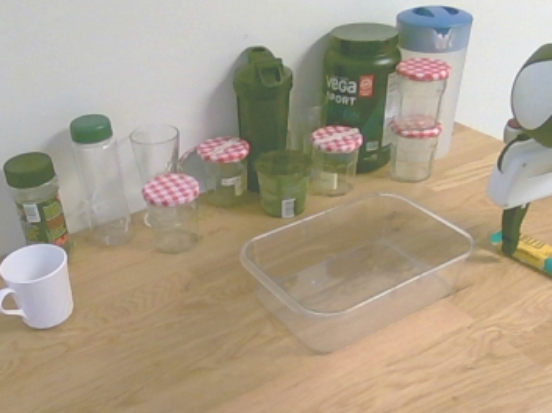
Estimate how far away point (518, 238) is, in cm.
81.3
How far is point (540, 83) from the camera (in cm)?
58.0
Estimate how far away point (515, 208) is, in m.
0.775
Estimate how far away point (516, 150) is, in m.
0.720
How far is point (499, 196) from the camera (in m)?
0.745
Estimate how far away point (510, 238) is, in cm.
81.8
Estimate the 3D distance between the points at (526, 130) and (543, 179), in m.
0.161
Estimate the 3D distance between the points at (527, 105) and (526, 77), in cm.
2.8
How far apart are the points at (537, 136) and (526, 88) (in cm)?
4.9
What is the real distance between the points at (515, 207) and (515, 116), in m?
0.184
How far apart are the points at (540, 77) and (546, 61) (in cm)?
1.4
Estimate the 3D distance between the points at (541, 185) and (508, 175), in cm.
5.9
